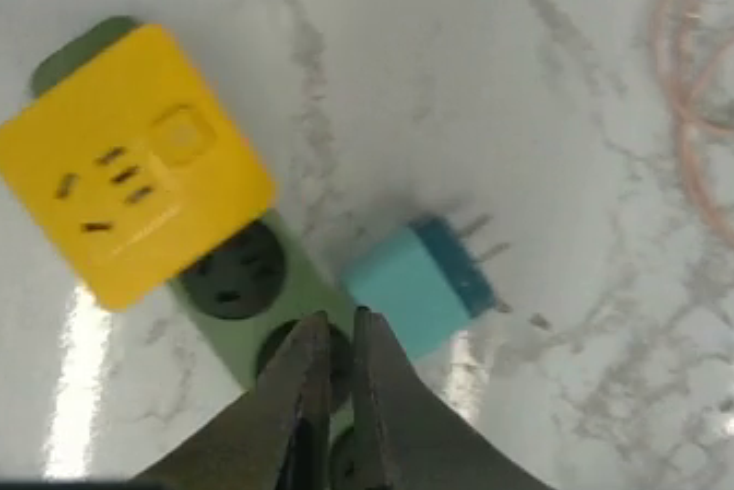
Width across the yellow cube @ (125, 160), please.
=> Just about 0.058 m.
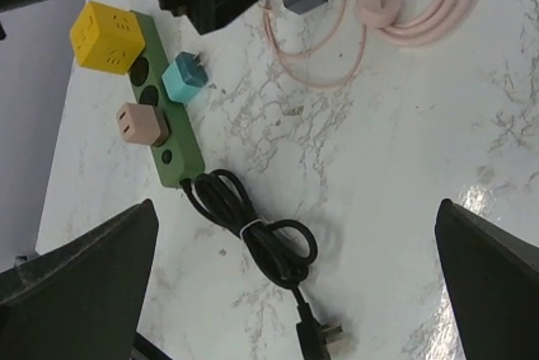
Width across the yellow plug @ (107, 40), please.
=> Just about 0.086 m.
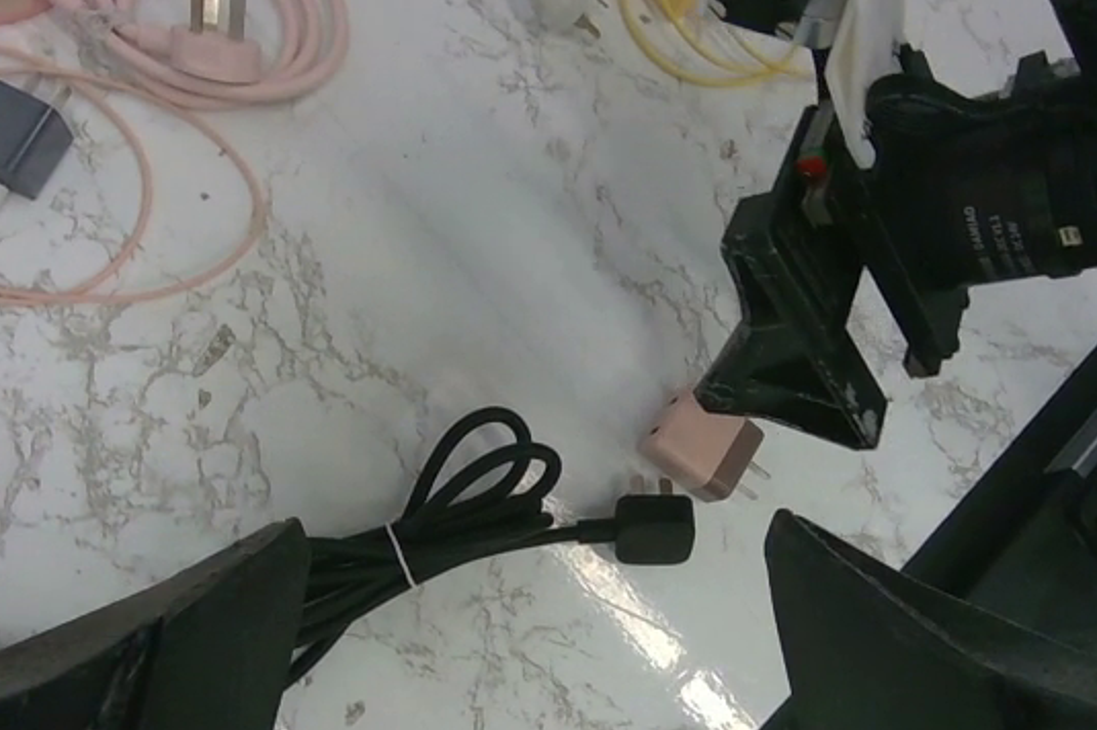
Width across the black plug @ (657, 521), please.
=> Just about 0.035 m.
